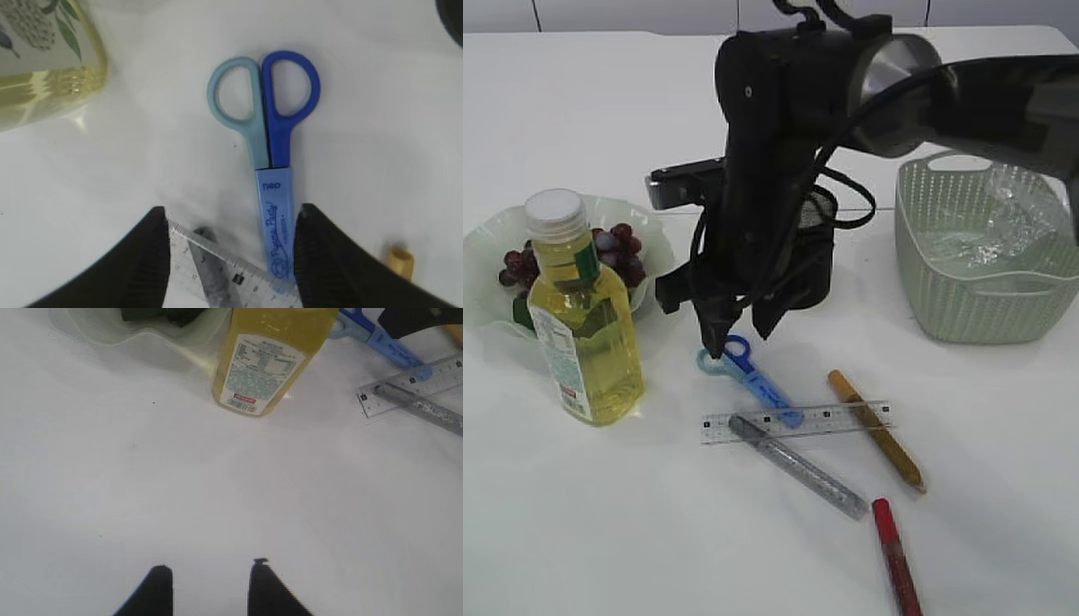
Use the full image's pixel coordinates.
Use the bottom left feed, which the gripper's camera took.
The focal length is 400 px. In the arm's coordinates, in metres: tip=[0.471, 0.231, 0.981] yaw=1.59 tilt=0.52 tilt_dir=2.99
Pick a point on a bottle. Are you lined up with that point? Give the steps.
Bottle: pixel (267, 357)
Going straight down, the gripper lands at: (182, 564)
Gap right in the picture: about 0.047 m
Gap up in the picture: about 0.131 m
Picture right, in the arm's axes = (cos(yaw), sin(yaw)) = (cos(1.59), sin(1.59)) = (-0.019, 1.000)
Picture up, in the arm's axes = (-sin(yaw), cos(yaw)) = (-1.000, -0.019)
Move = gap right * picture right + gap up * picture up = 0.047 * (-0.019, 1.000) + 0.131 * (-1.000, -0.019) = (-0.132, 0.045) m
Goal = tip + move = (0.471, 0.231) + (-0.132, 0.045) = (0.339, 0.276) m
Length of the move = sqrt((-0.132)^2 + 0.045^2) = 0.139 m
Lined up (within 0.02 m)? 0.139 >= 0.02, so no
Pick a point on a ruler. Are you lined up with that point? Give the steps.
Ruler: pixel (410, 386)
Going straight down, the gripper lands at: (182, 564)
Gap right in the picture: about 0.209 m
Gap up in the picture: about 0.164 m
Picture right, in the arm's axes = (cos(yaw), sin(yaw)) = (cos(1.59), sin(1.59)) = (-0.019, 1.000)
Picture up, in the arm's axes = (-sin(yaw), cos(yaw)) = (-1.000, -0.019)
Move = gap right * picture right + gap up * picture up = 0.209 * (-0.019, 1.000) + 0.164 * (-1.000, -0.019) = (-0.168, 0.206) m
Goal = tip + move = (0.471, 0.231) + (-0.168, 0.206) = (0.303, 0.437) m
Length of the move = sqrt((-0.168)^2 + 0.206^2) = 0.266 m
Lined up (within 0.02 m)? 0.266 >= 0.02, so no
